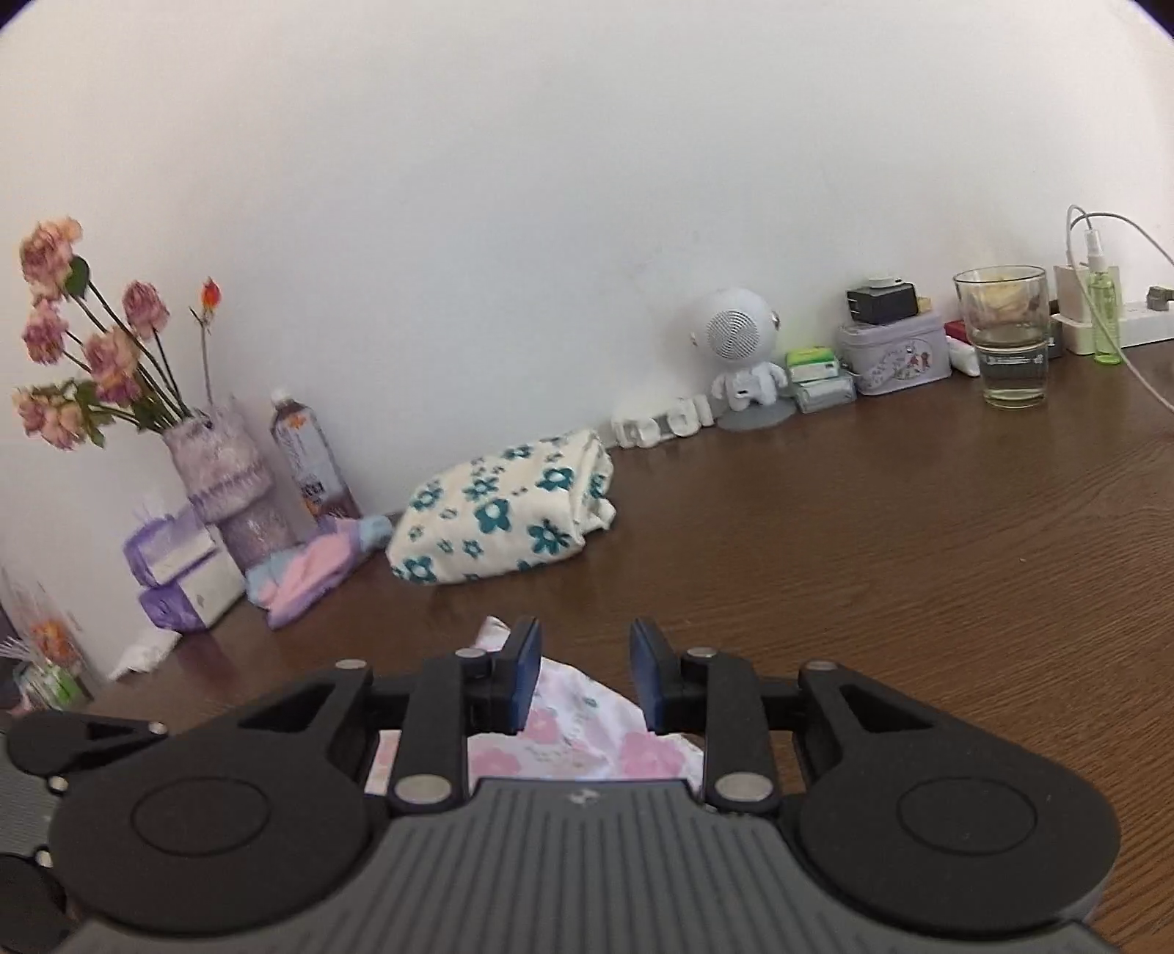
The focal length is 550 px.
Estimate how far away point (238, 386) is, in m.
0.663
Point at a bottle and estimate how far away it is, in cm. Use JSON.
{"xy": [295, 428], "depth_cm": 60.8}
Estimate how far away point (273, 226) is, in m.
0.566
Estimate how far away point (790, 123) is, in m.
0.438
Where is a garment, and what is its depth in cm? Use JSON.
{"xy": [519, 508], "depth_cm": 38.4}
